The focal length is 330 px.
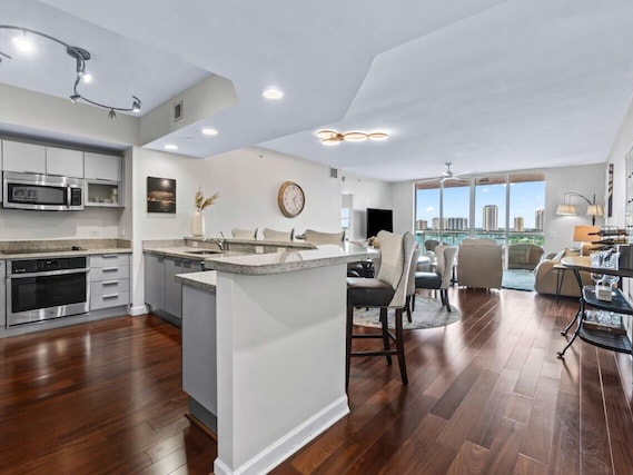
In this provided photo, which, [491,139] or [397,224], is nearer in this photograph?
[491,139]

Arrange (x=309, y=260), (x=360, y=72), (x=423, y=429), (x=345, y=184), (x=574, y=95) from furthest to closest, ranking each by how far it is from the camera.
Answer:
(x=345, y=184) → (x=574, y=95) → (x=360, y=72) → (x=423, y=429) → (x=309, y=260)

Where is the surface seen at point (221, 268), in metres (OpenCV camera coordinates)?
(-0.43, 0.14, 1.49)

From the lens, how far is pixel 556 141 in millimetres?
5660

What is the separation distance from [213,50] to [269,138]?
1997 mm

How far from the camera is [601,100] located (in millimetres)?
3786

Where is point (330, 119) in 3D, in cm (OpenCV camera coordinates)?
(14, -119, 336)

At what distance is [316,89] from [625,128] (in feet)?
13.6

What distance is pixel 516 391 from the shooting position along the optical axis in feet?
8.12

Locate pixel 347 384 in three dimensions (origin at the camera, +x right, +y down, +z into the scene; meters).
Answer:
(0.23, 1.11, 2.51)

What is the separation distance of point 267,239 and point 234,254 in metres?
0.49

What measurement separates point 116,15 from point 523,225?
954cm

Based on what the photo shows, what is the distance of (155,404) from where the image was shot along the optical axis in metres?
2.20

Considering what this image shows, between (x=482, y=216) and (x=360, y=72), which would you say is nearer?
(x=360, y=72)

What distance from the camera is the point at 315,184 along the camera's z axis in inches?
279

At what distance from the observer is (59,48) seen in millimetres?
2636

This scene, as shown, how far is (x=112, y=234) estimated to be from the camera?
15.2 feet

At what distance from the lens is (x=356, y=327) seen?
12.8 feet

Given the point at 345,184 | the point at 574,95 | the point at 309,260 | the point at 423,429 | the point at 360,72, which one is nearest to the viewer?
the point at 309,260

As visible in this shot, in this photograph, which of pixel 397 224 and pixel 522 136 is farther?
pixel 397 224

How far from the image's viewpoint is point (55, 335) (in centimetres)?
349

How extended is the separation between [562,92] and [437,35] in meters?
2.02

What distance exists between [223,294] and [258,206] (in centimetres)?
448
